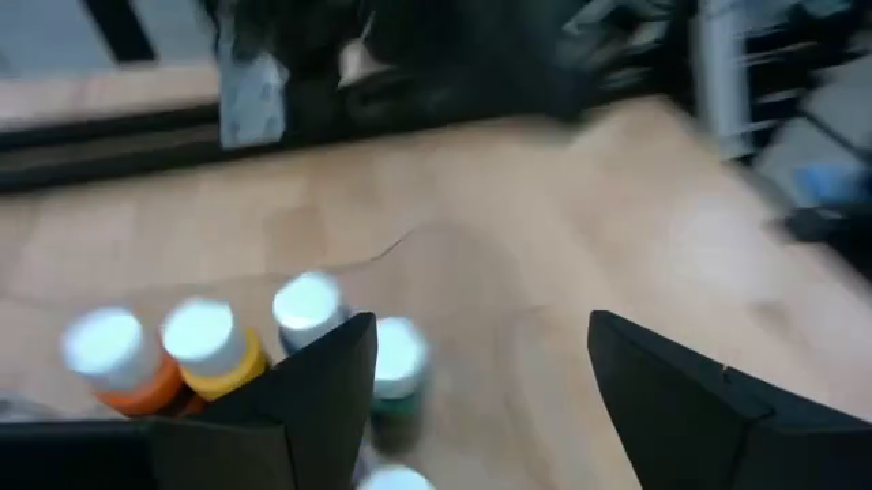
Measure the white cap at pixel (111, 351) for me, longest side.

approximately 38 millimeters

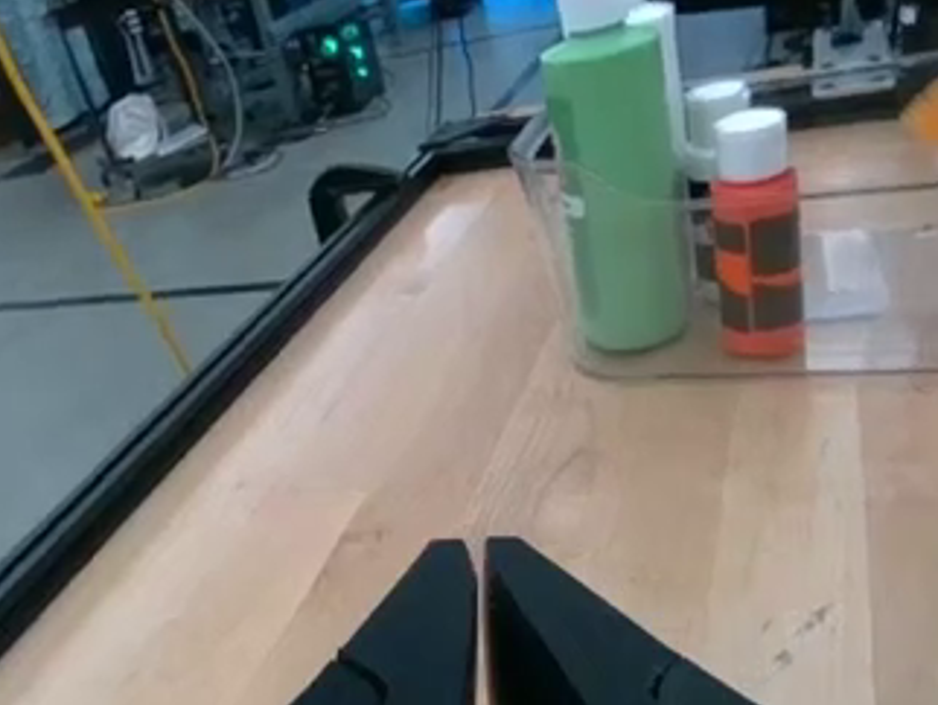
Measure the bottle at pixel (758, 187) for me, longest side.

approximately 106 millimeters

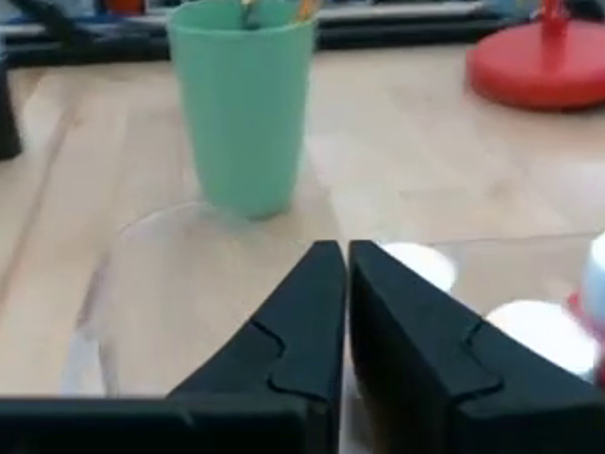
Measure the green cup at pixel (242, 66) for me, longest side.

approximately 130 millimeters

